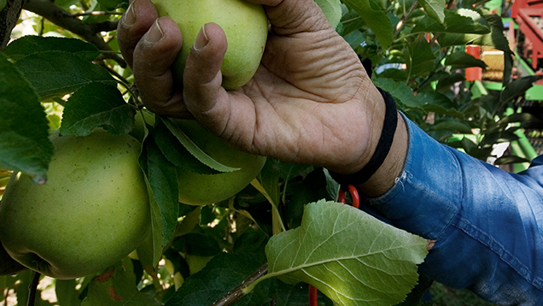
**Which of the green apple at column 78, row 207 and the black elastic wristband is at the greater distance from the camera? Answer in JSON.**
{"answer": "black elastic wristband"}

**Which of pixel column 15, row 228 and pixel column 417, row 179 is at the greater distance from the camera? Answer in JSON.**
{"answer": "pixel column 417, row 179"}

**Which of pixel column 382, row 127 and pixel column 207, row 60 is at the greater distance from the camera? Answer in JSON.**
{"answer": "pixel column 382, row 127"}

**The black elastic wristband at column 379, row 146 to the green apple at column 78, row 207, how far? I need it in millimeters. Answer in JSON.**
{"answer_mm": 205}

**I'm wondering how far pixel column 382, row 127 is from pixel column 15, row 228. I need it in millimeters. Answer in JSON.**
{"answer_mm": 238}

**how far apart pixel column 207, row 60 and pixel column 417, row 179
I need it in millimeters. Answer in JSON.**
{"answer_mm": 228}

